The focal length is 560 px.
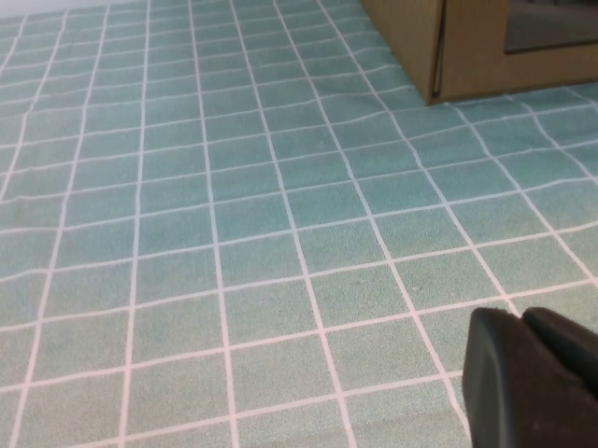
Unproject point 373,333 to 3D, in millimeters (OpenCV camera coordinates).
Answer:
(38, 49, 271)

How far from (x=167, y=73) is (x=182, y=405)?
339 mm

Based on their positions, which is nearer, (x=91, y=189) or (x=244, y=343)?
(x=244, y=343)

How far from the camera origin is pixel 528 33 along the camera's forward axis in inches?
16.46

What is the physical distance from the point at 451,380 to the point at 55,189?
0.279 meters

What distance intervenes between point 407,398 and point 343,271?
8.1 centimetres

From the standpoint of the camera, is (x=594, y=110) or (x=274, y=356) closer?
(x=274, y=356)

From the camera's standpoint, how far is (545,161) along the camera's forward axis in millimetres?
365

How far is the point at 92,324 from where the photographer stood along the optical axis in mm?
287

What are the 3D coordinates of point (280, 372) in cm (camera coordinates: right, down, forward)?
(-0.6, 6.4, 25.8)

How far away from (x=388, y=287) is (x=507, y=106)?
20.3 cm

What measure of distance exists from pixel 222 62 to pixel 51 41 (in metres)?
0.196

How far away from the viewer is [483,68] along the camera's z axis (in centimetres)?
40.7

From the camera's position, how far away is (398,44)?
47.4 centimetres

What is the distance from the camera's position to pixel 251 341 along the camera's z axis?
27.2 centimetres

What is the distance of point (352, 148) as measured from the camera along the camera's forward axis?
391 millimetres

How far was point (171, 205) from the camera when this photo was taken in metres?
0.357

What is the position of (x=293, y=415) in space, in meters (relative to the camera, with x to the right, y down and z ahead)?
(0.000, 0.078, 0.241)

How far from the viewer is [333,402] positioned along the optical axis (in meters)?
0.244

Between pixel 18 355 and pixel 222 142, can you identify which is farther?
pixel 222 142

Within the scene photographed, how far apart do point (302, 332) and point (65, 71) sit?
37.7 centimetres
